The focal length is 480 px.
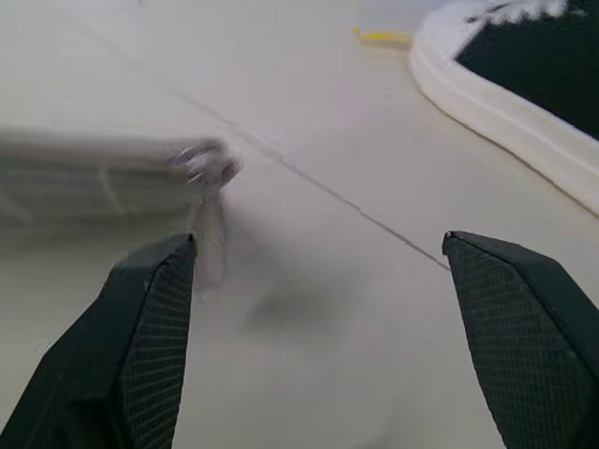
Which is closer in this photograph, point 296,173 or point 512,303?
point 512,303

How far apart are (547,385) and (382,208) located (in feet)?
0.67

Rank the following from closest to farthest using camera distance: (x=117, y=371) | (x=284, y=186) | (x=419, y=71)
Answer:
(x=117, y=371), (x=284, y=186), (x=419, y=71)

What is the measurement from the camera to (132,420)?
0.06 meters

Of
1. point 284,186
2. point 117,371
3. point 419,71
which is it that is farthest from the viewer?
point 419,71

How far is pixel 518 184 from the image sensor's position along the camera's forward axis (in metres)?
0.30

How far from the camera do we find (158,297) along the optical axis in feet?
0.24

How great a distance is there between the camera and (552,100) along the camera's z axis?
299 millimetres

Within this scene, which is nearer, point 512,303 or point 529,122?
point 512,303

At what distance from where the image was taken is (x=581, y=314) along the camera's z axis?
0.220 feet

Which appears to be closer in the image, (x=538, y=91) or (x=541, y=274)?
(x=541, y=274)

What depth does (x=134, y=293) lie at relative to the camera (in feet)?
0.23

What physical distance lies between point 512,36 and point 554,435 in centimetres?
31.5

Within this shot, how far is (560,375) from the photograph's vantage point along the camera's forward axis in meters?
0.06

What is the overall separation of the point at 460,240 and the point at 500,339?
24 millimetres

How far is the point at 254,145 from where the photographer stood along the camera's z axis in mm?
305

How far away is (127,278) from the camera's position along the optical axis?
0.07 metres

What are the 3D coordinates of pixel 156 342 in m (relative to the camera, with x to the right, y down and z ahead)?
(-0.022, 0.018, 0.071)

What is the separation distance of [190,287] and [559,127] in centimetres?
28.1

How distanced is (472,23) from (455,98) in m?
0.06

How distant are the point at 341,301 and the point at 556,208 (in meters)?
0.17

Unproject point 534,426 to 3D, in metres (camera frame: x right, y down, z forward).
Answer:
(0.034, 0.029, 0.070)

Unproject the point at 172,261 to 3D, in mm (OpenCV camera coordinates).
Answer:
(-22, 6, 81)
